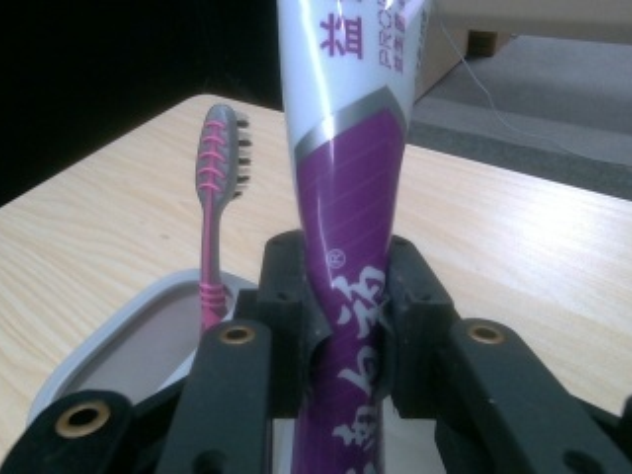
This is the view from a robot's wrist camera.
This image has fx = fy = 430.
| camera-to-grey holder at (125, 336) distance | 14.2 cm |
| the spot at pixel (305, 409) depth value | 8.5 cm |
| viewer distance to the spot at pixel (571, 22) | 124.5 cm |
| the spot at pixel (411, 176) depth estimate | 36.6 cm |
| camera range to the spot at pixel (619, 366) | 23.0 cm |
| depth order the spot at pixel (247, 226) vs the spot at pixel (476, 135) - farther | the spot at pixel (476, 135) |
